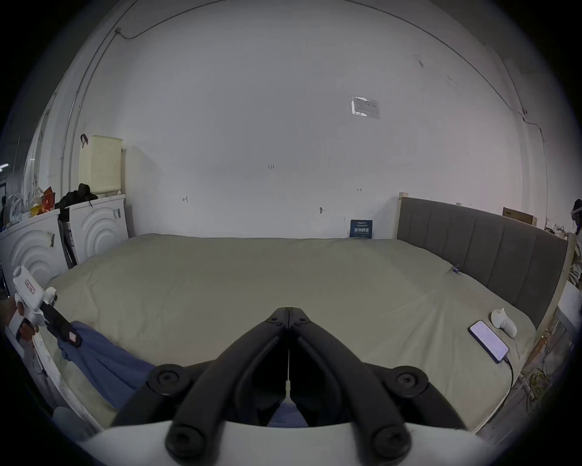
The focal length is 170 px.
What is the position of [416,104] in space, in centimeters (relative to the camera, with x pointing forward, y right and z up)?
(92.2, 106.2, 109.0)

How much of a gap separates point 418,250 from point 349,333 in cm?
72.2

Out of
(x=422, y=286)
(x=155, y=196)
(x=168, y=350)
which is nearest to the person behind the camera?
(x=168, y=350)

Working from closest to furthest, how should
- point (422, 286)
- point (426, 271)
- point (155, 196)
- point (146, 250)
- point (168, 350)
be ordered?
point (168, 350), point (422, 286), point (426, 271), point (146, 250), point (155, 196)

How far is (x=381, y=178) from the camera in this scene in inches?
43.01

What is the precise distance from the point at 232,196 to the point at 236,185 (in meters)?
0.075

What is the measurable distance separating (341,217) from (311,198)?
0.804 feet

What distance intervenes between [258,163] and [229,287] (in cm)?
82.2

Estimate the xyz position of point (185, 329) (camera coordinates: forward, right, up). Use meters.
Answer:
(0.320, -0.252, -0.231)

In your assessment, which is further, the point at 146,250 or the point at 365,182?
the point at 365,182

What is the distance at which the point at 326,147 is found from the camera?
103.6 cm

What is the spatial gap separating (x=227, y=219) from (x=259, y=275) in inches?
26.01

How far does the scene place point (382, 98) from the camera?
92.9 cm

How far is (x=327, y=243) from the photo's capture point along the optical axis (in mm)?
1014

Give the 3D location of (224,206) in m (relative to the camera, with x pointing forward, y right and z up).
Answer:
(1.107, -0.454, 0.185)

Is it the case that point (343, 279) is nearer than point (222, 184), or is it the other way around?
point (343, 279)

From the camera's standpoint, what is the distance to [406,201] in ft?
3.290

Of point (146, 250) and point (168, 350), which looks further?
point (146, 250)

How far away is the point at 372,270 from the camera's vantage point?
2.107 feet

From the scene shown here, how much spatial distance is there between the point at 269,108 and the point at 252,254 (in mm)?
953

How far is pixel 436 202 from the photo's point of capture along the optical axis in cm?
71.4

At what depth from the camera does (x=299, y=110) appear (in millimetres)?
966

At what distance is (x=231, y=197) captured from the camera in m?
1.097
